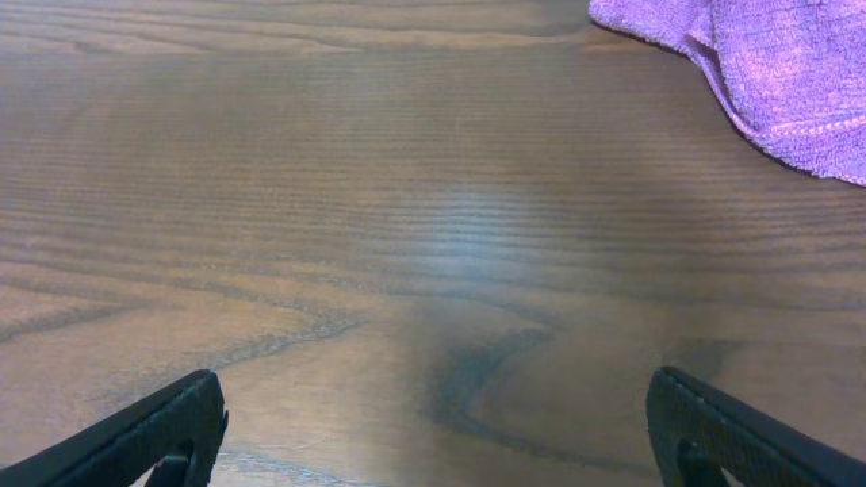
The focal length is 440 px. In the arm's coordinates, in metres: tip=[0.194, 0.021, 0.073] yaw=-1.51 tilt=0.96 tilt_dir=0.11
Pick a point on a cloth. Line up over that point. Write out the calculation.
Cloth: pixel (777, 49)
Going straight down, the gripper lands at: (446, 444)
Gap right in the image ~ 0.158 m
Gap up in the image ~ 0.163 m
Image right, in the arm's axes = (cos(yaw), sin(yaw)) = (cos(-1.51), sin(-1.51)) = (0.061, -0.998)
Image up, in the arm's axes = (-sin(yaw), cos(yaw)) = (0.998, 0.061)
Move = gap right * image right + gap up * image up = 0.158 * (0.061, -0.998) + 0.163 * (0.998, 0.061) = (0.172, -0.148) m
New position = tip + move = (0.194, 0.021) + (0.172, -0.148) = (0.366, -0.127) m
Distance to move = sqrt(0.172**2 + (-0.148)**2) = 0.227 m
Lined up before moving (within 0.02 m)? 0.227 >= 0.02, so no
